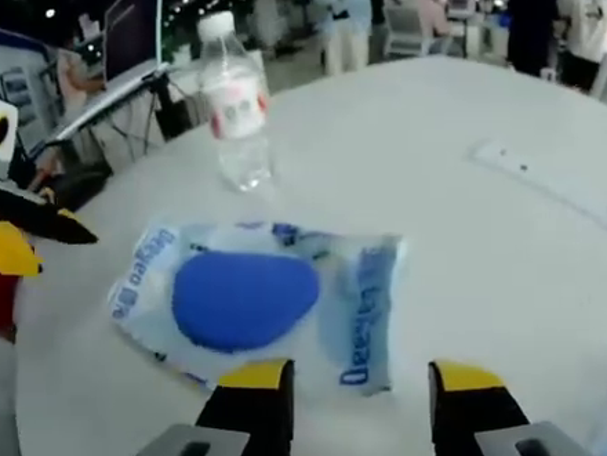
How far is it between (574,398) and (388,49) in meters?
3.054

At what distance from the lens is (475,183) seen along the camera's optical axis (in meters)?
0.232

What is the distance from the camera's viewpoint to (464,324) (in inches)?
5.50

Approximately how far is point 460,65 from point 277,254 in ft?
2.531

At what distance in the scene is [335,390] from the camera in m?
0.132

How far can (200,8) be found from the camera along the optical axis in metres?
3.460

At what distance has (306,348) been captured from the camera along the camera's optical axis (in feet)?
0.485

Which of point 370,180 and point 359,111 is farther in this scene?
point 359,111

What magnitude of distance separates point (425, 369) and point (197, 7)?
5147 millimetres

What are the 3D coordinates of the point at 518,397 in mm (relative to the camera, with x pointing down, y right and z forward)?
(86, 102, 98)

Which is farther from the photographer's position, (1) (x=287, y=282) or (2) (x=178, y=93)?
(2) (x=178, y=93)

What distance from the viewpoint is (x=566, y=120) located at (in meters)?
0.315

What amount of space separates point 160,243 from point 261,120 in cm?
13.9

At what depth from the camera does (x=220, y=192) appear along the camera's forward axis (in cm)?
30.6

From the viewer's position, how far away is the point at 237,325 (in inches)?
6.43

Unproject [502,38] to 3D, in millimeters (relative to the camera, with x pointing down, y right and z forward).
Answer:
(-2462, 2337, 2465)

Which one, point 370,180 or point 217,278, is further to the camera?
point 370,180
